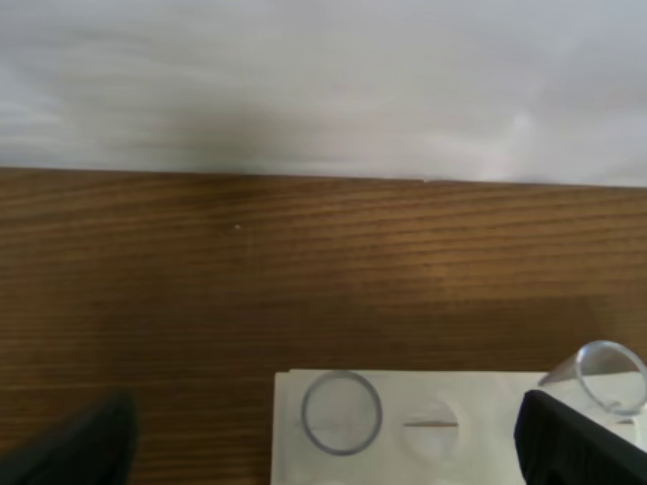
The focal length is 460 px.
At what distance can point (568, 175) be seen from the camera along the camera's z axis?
0.953ft

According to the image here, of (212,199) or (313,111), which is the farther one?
(212,199)

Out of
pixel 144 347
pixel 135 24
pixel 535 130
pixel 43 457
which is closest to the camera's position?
pixel 43 457

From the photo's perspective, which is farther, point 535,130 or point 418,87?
point 535,130

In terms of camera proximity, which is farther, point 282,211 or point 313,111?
point 282,211

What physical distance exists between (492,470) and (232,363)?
133 millimetres

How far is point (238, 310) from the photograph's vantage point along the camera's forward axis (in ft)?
0.778

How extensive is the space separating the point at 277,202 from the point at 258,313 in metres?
0.069

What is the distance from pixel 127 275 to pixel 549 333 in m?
0.228

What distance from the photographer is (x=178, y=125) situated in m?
0.246

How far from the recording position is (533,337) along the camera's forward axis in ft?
0.801

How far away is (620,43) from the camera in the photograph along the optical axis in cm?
20.6

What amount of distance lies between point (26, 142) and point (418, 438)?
10.08 inches

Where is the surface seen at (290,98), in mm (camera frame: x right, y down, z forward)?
(-16, -71, 230)

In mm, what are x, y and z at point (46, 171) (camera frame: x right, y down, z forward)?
(-163, -42, 269)

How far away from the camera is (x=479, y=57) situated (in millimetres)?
211

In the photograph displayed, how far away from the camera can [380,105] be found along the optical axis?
0.770ft

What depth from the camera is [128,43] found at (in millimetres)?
200

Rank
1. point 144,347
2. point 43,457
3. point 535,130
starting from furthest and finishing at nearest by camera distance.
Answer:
1. point 535,130
2. point 144,347
3. point 43,457

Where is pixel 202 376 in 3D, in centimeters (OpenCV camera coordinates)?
(-5.8, 6.4, 22.0)

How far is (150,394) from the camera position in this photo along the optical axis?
21.4 cm

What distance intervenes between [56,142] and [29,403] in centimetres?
13.9

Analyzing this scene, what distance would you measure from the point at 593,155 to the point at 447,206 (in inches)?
3.61
